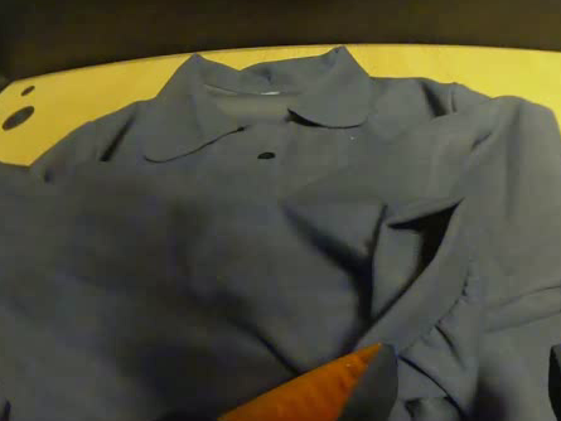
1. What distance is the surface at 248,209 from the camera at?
about 26.9cm
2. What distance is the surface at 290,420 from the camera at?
about 9.4cm
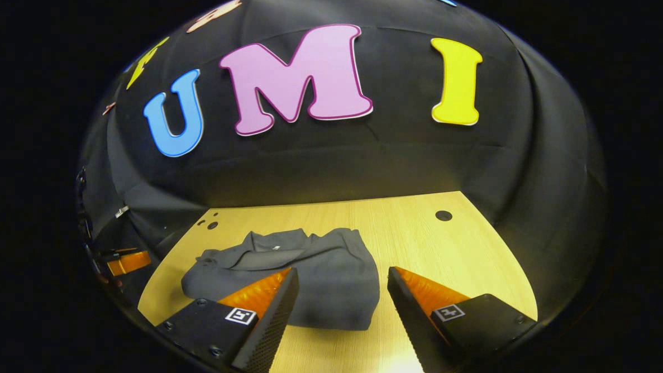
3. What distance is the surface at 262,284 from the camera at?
about 10.9cm
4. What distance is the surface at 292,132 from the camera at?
about 42.5cm
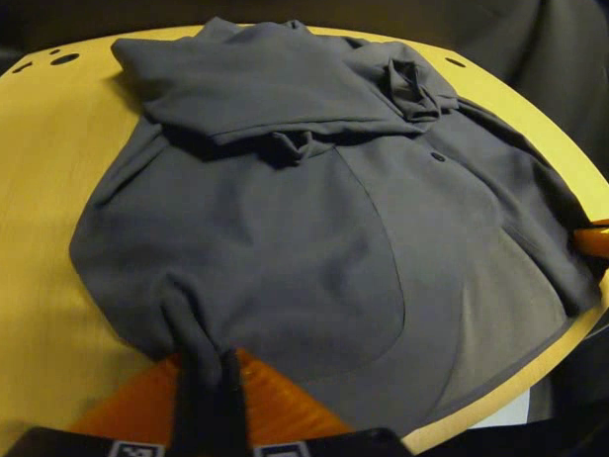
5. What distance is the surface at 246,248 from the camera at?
about 17.2cm
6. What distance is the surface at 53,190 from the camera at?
about 17.8cm
